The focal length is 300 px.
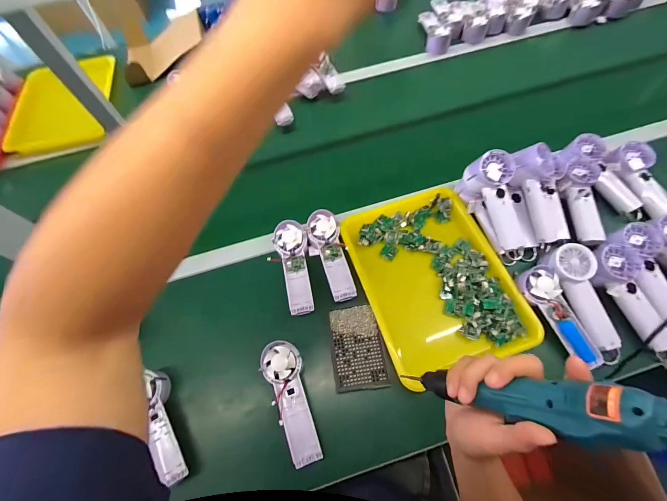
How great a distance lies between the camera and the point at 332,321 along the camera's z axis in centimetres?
52.8

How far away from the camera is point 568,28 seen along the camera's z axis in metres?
0.896

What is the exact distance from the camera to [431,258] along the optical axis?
58.6cm

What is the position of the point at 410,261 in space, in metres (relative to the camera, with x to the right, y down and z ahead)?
(0.150, 0.022, 0.589)

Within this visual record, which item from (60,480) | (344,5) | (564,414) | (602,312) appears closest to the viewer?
(344,5)

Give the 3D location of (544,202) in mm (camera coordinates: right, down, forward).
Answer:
(385, -87, 551)

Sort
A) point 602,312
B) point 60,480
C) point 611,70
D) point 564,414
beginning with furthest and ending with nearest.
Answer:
1. point 611,70
2. point 602,312
3. point 564,414
4. point 60,480

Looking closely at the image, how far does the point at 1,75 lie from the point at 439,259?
1232 mm

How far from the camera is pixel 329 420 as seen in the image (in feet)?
1.724

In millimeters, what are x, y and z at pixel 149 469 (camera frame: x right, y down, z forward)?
(-123, 146, 206)

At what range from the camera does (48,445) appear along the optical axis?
16.3 cm

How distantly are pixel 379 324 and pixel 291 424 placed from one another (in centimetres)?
20.4

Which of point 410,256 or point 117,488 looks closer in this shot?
point 117,488

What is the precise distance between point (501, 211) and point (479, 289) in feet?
0.491

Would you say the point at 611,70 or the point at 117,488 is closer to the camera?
the point at 117,488

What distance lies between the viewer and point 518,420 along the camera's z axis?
0.246 metres

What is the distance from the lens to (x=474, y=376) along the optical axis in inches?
11.30

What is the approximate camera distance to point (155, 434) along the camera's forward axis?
18.22 inches

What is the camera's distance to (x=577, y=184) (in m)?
0.579

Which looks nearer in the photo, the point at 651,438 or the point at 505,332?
the point at 651,438

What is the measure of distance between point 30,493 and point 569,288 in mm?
663

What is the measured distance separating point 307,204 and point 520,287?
45.8cm

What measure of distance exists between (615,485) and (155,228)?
4.253 ft
